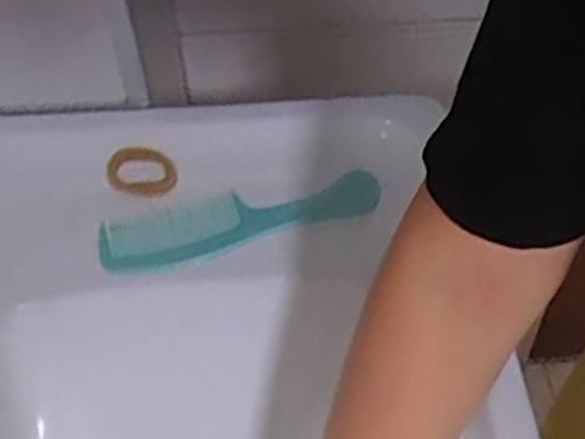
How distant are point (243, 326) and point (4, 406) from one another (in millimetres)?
178

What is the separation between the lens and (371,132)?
62.3cm

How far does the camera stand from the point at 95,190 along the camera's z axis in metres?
0.63

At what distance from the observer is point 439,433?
0.41m

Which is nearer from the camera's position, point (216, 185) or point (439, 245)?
point (439, 245)

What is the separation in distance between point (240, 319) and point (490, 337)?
25.5 centimetres

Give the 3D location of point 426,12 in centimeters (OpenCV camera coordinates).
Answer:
(15.7, -24.2, 90.8)

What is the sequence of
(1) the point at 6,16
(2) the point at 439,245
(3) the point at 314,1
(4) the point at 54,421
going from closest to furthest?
(2) the point at 439,245 < (4) the point at 54,421 < (1) the point at 6,16 < (3) the point at 314,1

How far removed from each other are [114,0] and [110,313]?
23.7 centimetres

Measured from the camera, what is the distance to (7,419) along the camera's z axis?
1.766ft

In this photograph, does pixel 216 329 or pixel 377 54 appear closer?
pixel 216 329

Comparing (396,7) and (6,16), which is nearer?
(6,16)

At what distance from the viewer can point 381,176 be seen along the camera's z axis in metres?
0.61

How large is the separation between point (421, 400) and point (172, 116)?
35.3 cm

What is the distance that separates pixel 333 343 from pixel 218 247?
11.4 cm

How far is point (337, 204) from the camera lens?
2.014 ft

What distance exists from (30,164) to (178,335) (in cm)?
18.1

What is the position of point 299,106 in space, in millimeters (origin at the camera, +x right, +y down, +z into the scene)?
(5, -93, 642)

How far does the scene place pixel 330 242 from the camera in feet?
1.98

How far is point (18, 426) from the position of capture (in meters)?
0.54

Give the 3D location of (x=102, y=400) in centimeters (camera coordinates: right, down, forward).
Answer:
(-13.7, 13.0, 57.1)

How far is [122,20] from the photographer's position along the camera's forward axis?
619 millimetres

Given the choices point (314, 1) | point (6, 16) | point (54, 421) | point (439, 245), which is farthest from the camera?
point (314, 1)
